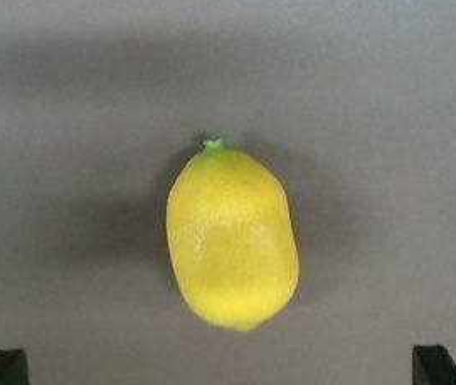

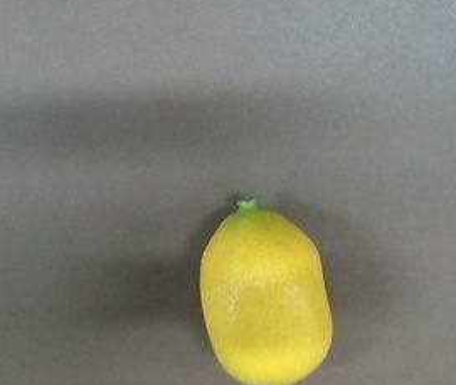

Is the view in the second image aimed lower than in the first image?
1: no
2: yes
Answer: 1: no
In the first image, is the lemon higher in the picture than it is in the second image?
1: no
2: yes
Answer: 2: yes
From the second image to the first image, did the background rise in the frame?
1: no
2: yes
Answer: 2: yes
